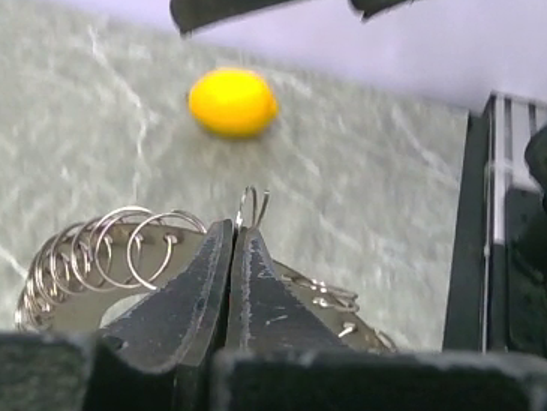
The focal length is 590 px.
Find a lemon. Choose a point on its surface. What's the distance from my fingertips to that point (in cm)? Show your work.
Where the fingertips would meet: pixel (238, 240), depth ~ 14.9 cm
Lemon: pixel (231, 102), depth ~ 58.1 cm
Ahead = object depth - fingertip depth = 58.1 - 14.9 = 43.2 cm
Right of the fingertips ~ -2.4 cm
Down from the fingertips ~ -8.4 cm
Distance = sqrt(ahead**2 + right**2 + down**2) = sqrt(43.2**2 + (-2.4)**2 + (-8.4)**2) = 44.1 cm
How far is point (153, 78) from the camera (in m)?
0.683
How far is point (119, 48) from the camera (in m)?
0.727
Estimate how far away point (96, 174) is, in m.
0.544
